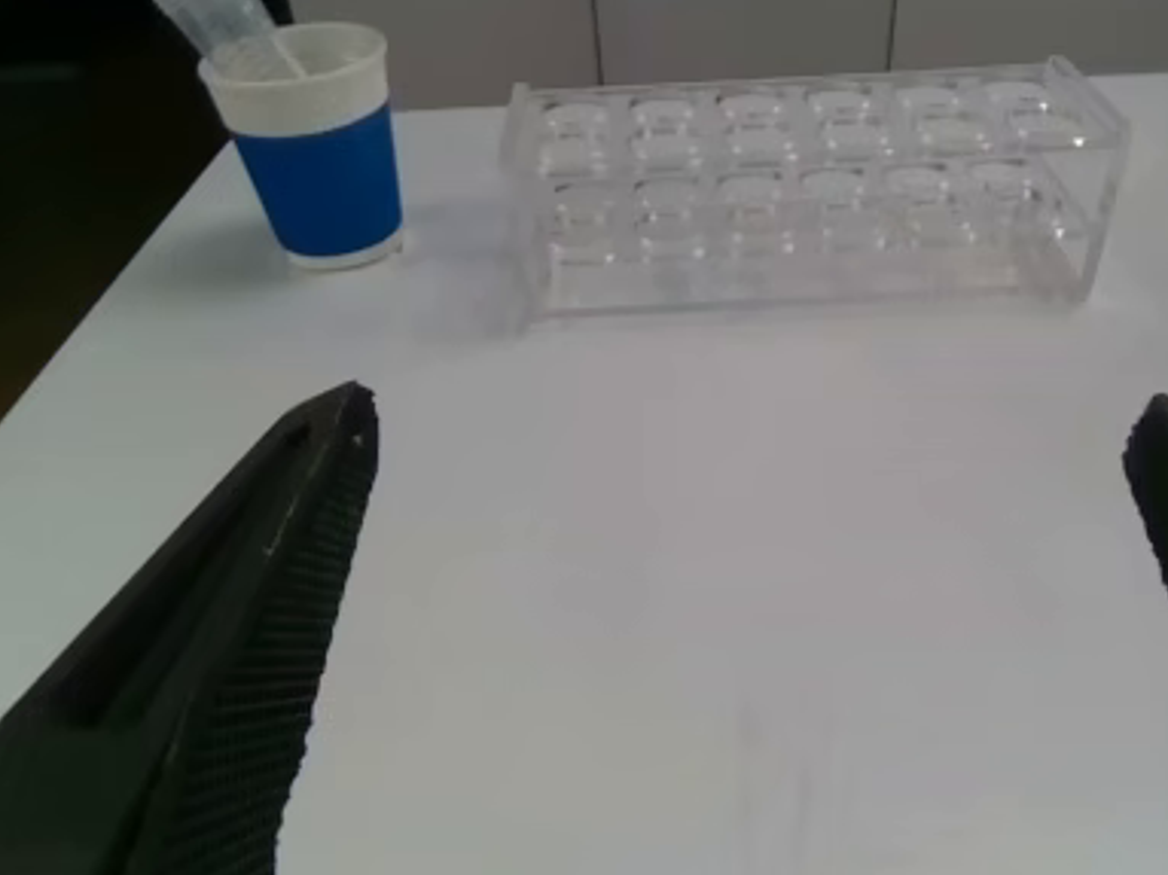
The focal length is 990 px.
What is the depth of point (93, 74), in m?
2.90
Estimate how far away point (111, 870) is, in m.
0.06
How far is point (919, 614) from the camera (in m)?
0.29
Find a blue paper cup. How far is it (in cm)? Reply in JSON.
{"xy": [306, 123], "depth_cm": 40.7}
